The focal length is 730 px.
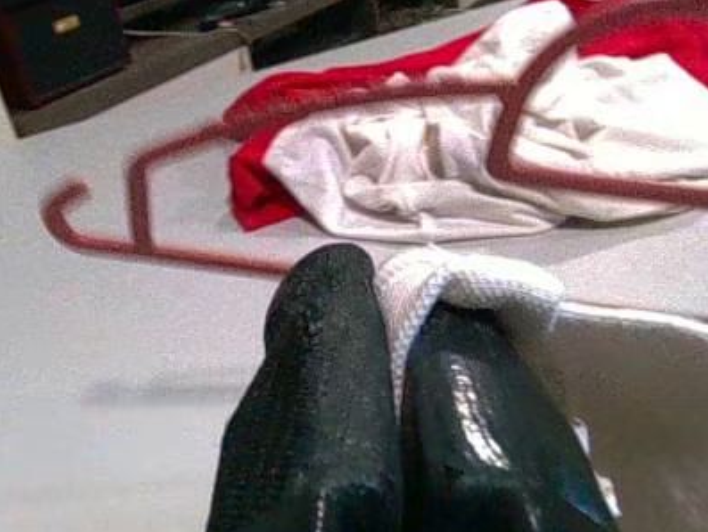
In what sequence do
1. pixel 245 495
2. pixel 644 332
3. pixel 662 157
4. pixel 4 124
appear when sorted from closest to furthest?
1. pixel 245 495
2. pixel 644 332
3. pixel 662 157
4. pixel 4 124

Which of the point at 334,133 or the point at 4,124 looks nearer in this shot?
the point at 334,133

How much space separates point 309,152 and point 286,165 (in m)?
0.02

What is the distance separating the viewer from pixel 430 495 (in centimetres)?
6.1

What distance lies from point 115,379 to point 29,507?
0.274ft

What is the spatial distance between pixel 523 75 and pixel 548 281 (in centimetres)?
13.8

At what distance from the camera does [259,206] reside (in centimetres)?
50.6

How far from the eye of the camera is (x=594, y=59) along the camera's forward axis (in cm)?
50.1

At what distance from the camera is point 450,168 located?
0.45m

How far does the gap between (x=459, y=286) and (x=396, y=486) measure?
24 mm

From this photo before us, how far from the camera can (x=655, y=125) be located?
45.8 cm

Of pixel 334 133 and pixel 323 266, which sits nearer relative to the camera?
pixel 323 266

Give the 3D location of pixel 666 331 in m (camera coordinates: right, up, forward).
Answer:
(0.040, -0.008, 0.096)

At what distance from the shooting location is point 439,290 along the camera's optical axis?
75 mm

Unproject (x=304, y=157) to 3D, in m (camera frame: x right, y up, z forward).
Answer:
(-0.034, 0.073, 0.481)

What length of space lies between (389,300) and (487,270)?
0.036 ft

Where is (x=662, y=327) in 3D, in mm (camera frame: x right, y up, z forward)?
(40, -8, 96)

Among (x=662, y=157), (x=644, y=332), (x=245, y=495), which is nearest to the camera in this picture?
(x=245, y=495)

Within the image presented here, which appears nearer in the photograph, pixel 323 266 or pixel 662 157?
pixel 323 266

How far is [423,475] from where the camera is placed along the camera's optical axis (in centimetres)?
6.3

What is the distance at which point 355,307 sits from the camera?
72mm

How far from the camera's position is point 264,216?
0.50 m

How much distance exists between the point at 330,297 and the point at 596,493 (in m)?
0.03
